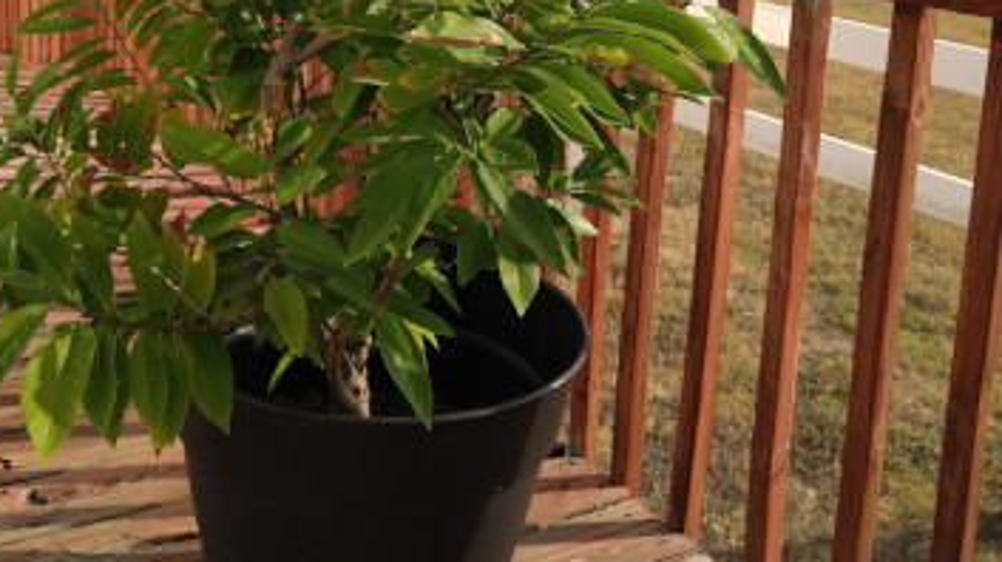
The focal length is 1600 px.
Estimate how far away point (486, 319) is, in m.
1.95
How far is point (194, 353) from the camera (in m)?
1.47
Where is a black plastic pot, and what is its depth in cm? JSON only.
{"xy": [381, 509], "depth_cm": 160.0}
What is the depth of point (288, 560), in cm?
165.2
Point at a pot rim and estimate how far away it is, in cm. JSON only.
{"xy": [438, 418], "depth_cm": 156.0}
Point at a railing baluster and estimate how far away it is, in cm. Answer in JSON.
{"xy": [875, 324], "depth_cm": 180.8}
